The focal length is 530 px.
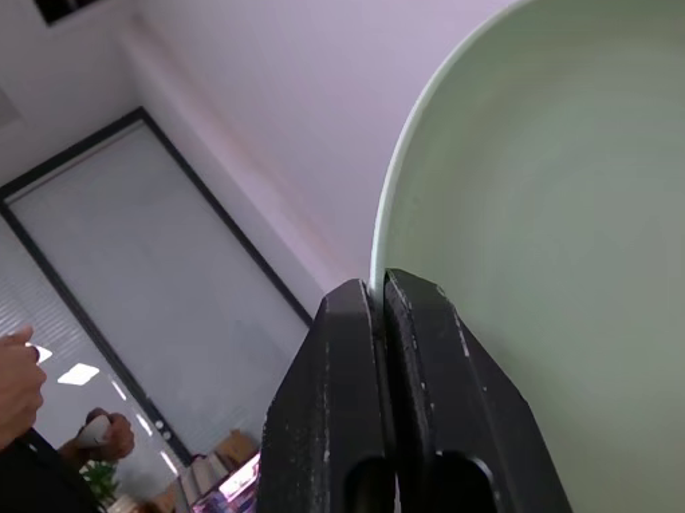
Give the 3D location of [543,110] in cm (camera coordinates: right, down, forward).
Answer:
(4.9, -3.6, 12.9)

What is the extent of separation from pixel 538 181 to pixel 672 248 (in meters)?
0.038

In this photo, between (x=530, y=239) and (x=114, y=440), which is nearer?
(x=530, y=239)

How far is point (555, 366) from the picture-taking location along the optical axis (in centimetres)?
11.9

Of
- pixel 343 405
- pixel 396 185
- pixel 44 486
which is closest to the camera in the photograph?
pixel 343 405

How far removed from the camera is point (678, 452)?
0.115 m

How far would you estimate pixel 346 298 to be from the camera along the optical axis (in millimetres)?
83

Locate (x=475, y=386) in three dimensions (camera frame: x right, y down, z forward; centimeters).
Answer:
(1.7, 1.6, 6.7)

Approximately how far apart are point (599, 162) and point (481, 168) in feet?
0.113

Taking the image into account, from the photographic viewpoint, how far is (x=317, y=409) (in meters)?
0.065

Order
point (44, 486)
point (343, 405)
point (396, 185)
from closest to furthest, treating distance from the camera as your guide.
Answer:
point (343, 405)
point (396, 185)
point (44, 486)

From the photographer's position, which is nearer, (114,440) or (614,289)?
(614,289)

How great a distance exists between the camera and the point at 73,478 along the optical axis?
2.890 feet

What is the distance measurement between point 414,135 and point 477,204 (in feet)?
0.085

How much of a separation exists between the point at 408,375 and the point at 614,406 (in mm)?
73

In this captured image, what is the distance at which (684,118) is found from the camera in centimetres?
13.9

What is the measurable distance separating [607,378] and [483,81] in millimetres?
72

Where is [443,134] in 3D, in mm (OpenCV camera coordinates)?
(21, -26, 112)

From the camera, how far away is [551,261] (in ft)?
0.407

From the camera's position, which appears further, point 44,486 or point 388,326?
point 44,486

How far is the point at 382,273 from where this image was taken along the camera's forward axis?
0.302 ft

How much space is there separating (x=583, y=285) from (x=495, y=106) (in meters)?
0.046

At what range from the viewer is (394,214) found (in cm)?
9.9
